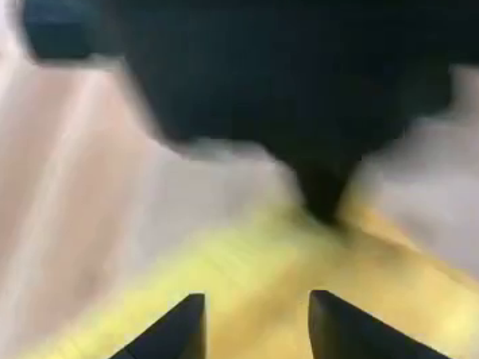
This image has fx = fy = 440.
Question: How far would the fingers have to move in a straight line to touch the blurred yellow cloth at (238, 298)?
Options: 6.6 cm | 10.4 cm
Answer: 6.6 cm

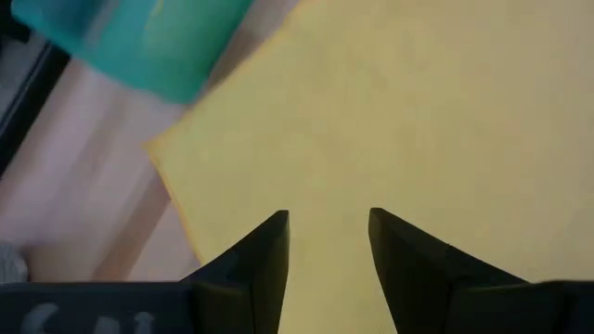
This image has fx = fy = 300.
Question: How far would the fingers have to move in a straight line to touch the cloth at (427, 110)?
Options: 12.5 cm | 19.9 cm
Answer: 12.5 cm

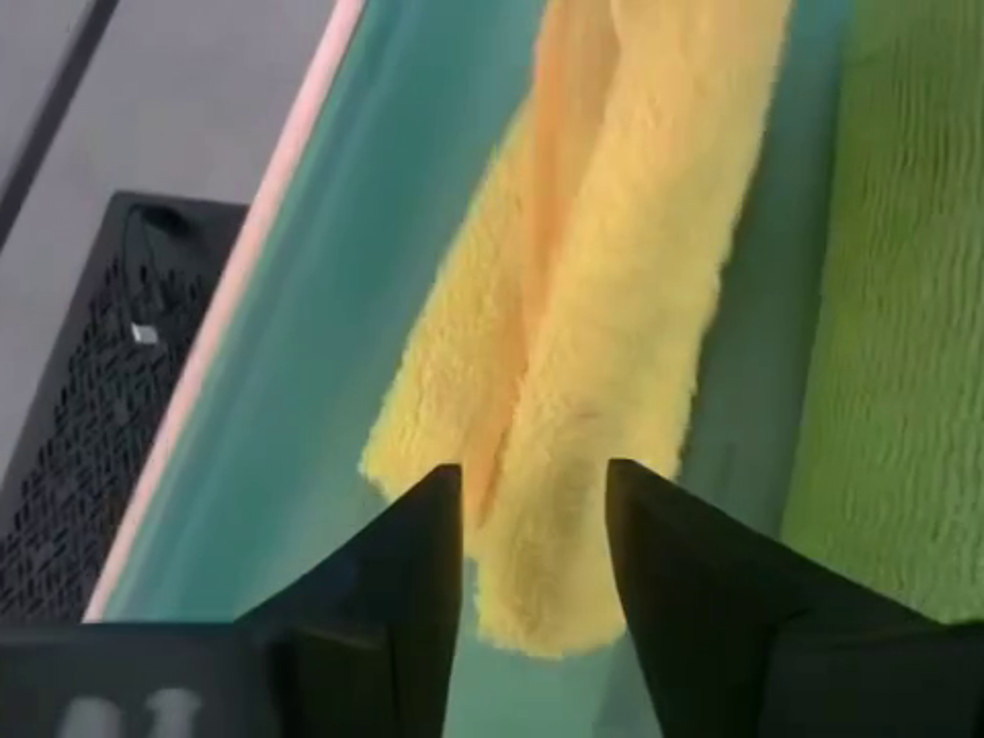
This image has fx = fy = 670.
Question: How far would the fingers have to move in a straight line to touch the rolled lime green towel at (956, 308)?
Options: 8.4 cm | 2.4 cm | 3.6 cm | 5.5 cm
Answer: 8.4 cm

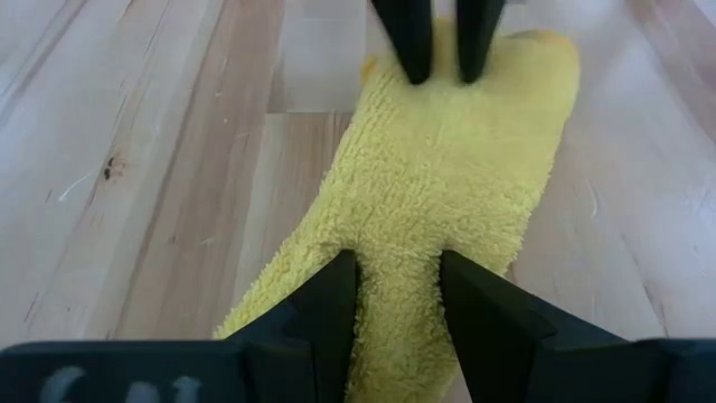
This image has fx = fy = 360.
Question: How far would the fingers have to move in a straight line to touch the yellow towel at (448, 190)?
Options: 4.7 cm | 2.9 cm
Answer: 2.9 cm

